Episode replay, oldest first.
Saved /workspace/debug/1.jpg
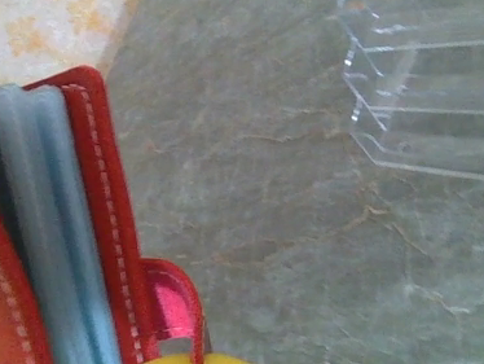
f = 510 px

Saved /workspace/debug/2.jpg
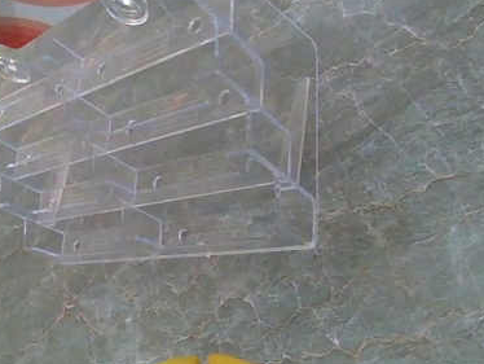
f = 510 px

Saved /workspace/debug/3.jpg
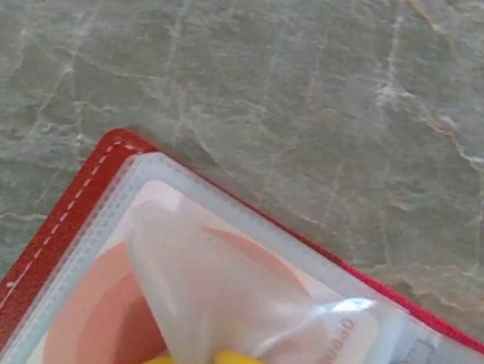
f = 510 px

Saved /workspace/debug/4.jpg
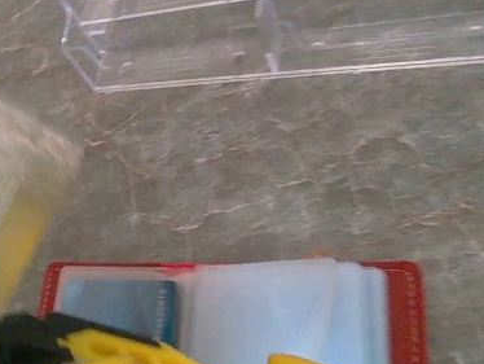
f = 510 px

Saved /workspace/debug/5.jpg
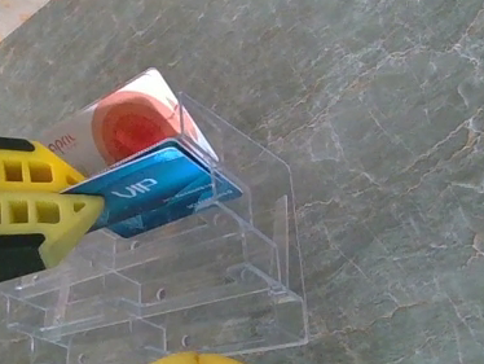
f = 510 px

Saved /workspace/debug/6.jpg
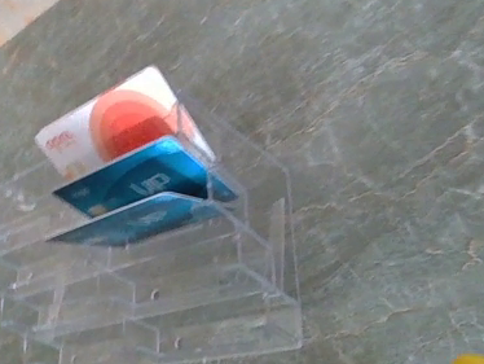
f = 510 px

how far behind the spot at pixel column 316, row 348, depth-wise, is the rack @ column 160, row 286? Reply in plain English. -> In this image, the rack @ column 160, row 286 is behind the spot at pixel column 316, row 348 by roughly 2.3 inches.
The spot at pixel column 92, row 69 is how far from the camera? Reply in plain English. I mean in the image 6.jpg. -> The distance from the camera to the spot at pixel column 92, row 69 is 19.0 inches.
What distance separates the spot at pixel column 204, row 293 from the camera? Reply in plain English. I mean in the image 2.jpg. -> The spot at pixel column 204, row 293 has a depth from the camera of 10.3 inches.
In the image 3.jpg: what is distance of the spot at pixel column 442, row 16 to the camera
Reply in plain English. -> From where the picture was taken, the spot at pixel column 442, row 16 is about 4.8 inches away.
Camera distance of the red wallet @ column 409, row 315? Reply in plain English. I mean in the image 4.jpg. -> The red wallet @ column 409, row 315 has a depth from the camera of 6.8 inches.
